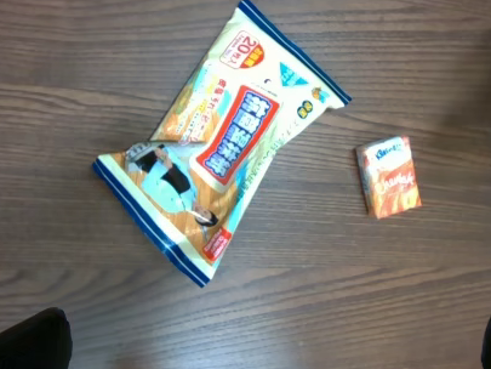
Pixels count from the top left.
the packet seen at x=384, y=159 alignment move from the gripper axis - Right by 120 mm, down by 77 mm.
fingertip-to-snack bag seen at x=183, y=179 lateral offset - Left by 71 mm.
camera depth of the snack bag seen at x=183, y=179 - 328 mm.
